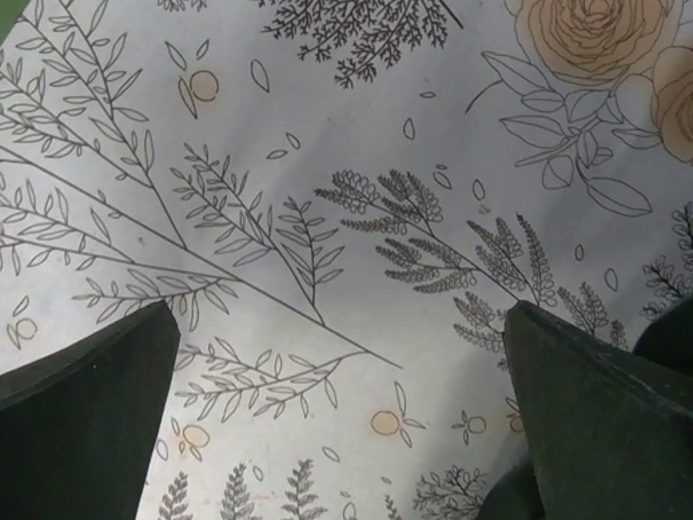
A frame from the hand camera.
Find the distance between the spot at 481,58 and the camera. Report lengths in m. Looks like 0.144 meters.
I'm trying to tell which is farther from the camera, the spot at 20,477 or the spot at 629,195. The spot at 629,195 is more distant.
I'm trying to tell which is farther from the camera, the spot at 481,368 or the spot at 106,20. I think the spot at 481,368.
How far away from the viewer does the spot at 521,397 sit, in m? About 0.137 meters.
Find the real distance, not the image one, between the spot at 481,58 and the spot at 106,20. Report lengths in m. Somewhere around 0.092 meters.
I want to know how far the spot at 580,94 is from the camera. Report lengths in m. Looks like 0.148 meters.
